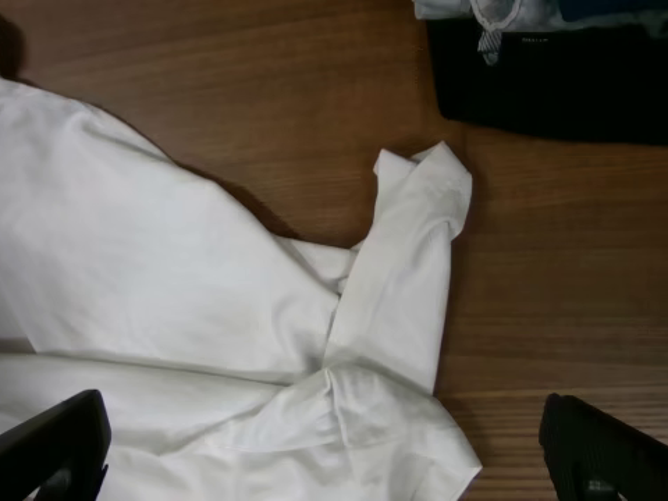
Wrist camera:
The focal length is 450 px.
**Question:** In this image, is the white garment near <249, 338> less than 30 centimetres from the tips of the fingers? True or false?
**Answer:** True

